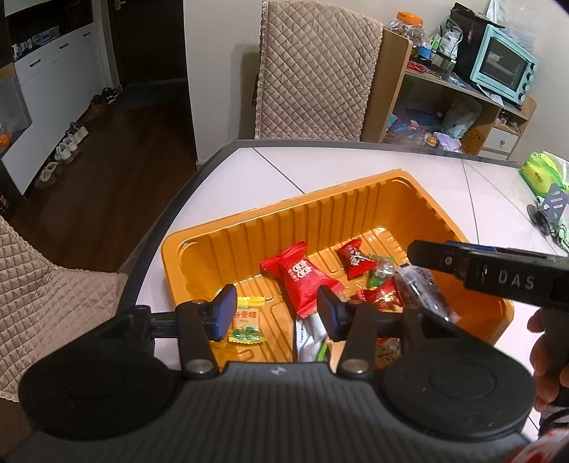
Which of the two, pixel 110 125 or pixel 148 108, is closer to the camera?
pixel 110 125

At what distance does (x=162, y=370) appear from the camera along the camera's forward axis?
55mm

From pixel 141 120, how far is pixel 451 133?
212.9cm

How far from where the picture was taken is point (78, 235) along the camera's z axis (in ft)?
3.652

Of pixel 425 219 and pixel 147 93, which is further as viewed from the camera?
pixel 147 93

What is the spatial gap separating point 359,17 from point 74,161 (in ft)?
6.480

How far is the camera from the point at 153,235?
0.282m

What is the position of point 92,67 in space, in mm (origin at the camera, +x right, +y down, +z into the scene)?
(-1760, -1505, 1719)

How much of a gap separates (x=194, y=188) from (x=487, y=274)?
32.5 cm

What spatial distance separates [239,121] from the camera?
1246 mm

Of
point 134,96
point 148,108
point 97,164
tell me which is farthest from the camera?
point 134,96

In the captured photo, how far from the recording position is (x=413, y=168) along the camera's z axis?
408 mm

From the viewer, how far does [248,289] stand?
25.0 cm

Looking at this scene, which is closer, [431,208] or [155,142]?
[431,208]

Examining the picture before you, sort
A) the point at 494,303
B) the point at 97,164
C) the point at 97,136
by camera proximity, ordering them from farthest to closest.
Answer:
the point at 97,136 → the point at 97,164 → the point at 494,303

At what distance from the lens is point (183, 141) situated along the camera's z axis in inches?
63.85

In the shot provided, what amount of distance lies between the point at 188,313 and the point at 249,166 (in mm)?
303

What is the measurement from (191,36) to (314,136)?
2.267 feet

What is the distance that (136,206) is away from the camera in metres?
1.255

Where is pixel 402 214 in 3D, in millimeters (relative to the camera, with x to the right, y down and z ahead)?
(147, -14, 289)

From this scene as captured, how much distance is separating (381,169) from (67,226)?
1.543 meters

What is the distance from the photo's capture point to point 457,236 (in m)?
0.230

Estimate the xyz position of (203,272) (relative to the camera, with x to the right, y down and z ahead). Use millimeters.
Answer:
(-65, 41, 224)
